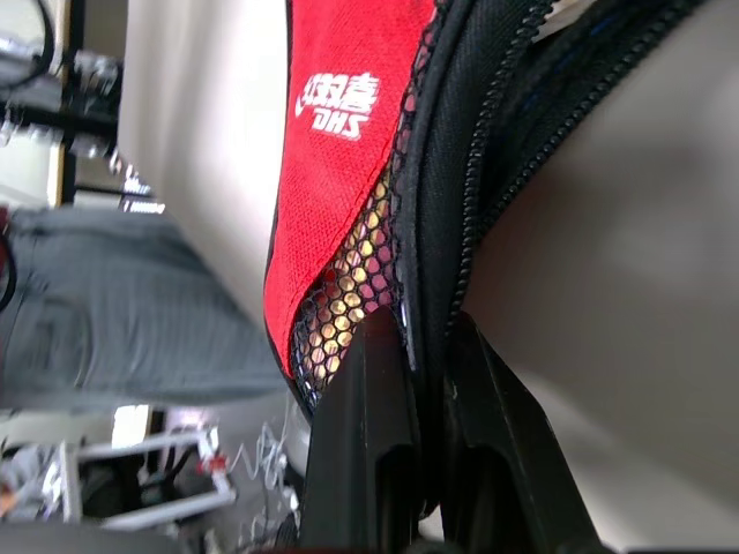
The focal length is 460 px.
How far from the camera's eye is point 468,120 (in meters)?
0.068

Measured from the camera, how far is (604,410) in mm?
93

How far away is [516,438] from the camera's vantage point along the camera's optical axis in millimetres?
62

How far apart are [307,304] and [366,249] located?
29 mm

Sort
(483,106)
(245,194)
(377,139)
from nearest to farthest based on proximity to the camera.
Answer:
(483,106), (377,139), (245,194)

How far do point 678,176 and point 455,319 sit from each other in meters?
0.049

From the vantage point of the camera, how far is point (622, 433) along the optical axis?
0.297 ft

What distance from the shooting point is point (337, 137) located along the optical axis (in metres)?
0.118

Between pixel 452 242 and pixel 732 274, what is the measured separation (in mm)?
49

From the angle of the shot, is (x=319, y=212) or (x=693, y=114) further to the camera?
(x=319, y=212)

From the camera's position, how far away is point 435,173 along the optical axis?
6.9 cm

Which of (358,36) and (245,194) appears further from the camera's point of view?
(245,194)

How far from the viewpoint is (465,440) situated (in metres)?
0.061

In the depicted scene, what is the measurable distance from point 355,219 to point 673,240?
2.47 inches

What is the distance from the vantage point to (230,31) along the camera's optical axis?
0.267 m

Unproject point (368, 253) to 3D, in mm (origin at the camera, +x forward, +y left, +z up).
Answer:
(98, -1, 5)

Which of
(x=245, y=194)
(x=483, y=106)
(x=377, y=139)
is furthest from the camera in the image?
(x=245, y=194)

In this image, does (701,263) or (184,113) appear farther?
(184,113)

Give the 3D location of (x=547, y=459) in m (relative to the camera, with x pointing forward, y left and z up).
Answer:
(0.061, -0.025, -0.025)

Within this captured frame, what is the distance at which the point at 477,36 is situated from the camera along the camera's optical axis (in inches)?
2.60

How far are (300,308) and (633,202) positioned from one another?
0.263ft

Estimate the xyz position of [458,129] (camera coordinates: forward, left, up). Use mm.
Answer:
(68, -14, 22)

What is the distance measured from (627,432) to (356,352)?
0.196 feet
